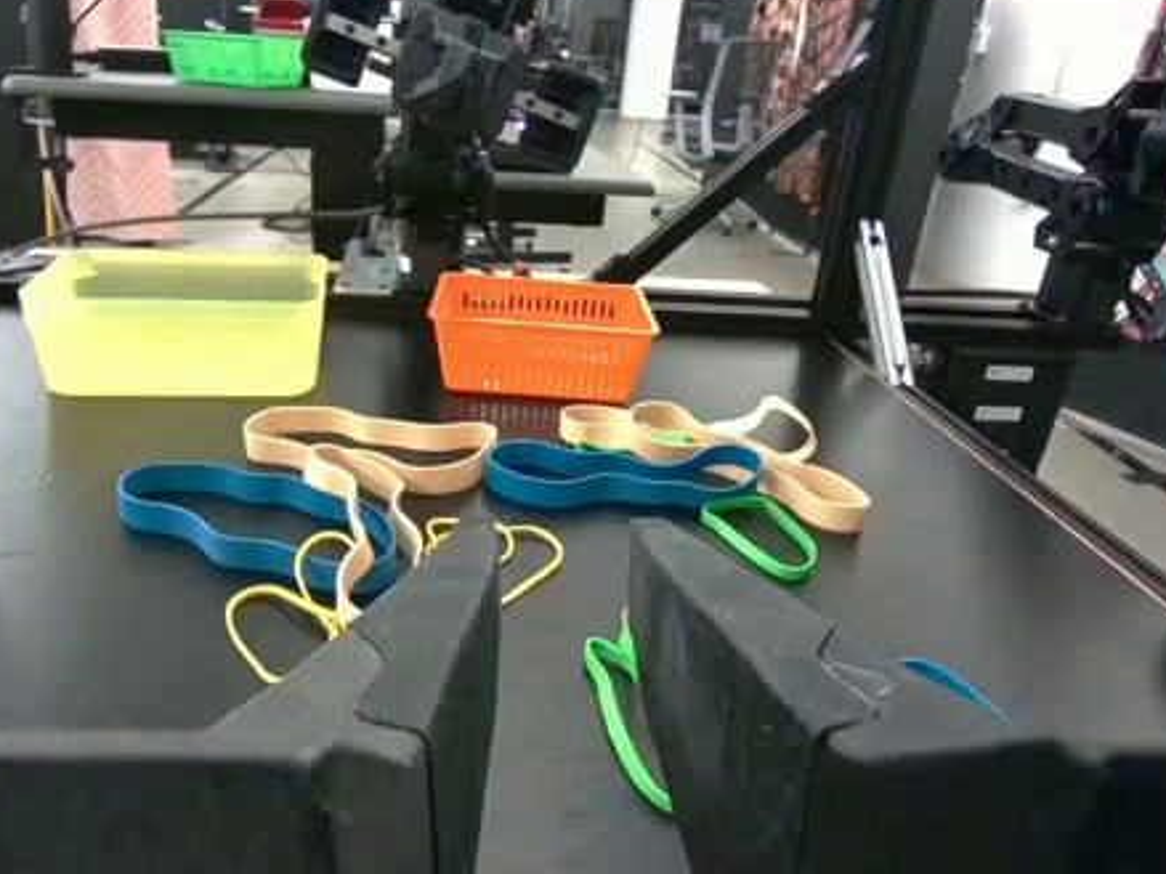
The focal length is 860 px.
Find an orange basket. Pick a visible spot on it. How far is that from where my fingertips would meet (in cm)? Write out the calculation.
Where the fingertips would meet: at (568, 555), depth ~ 11.0 cm
Orange basket: at (543, 338), depth ~ 56.9 cm
Ahead = object depth - fingertip depth = 56.9 - 11.0 = 45.9 cm
Right of the fingertips ~ 2.6 cm
Down from the fingertips ~ -6.3 cm
Distance = sqrt(ahead**2 + right**2 + down**2) = sqrt(45.9**2 + 2.6**2 + (-6.3)**2) = 46.4 cm
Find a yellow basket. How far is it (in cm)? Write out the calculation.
Pixel: (152, 320)
Edges: (27, 322), (322, 322)
Size in pixels = 322 - 27 = 295 px
Actual size ~ 17.8 cm
Distance from the camera = focal length * actual size / size in pixels = 860 * 17.8 / 295 = 51.9 cm
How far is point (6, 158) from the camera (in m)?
3.416
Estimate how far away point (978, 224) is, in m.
3.928
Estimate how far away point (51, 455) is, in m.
0.476
